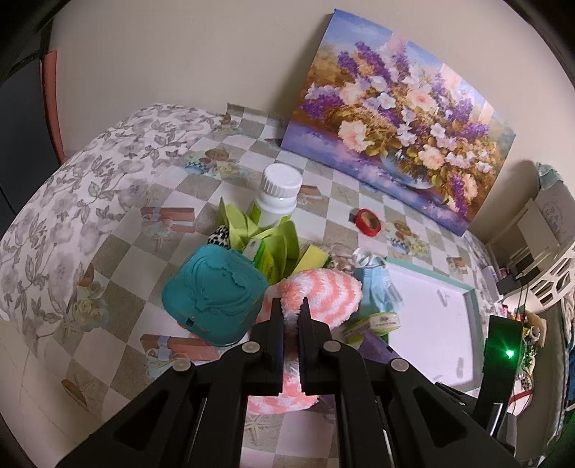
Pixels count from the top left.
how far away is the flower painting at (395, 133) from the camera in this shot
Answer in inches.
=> 16 inches.
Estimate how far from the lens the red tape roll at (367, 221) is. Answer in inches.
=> 17 inches from the camera.
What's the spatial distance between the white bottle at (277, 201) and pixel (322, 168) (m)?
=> Best guess: 0.27 metres.
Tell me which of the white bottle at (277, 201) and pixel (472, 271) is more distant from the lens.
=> Pixel (472, 271), it's more distant.
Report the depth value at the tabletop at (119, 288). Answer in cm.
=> 22 centimetres or so.
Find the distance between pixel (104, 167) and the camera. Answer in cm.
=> The camera is 32 centimetres from pixel (104, 167).
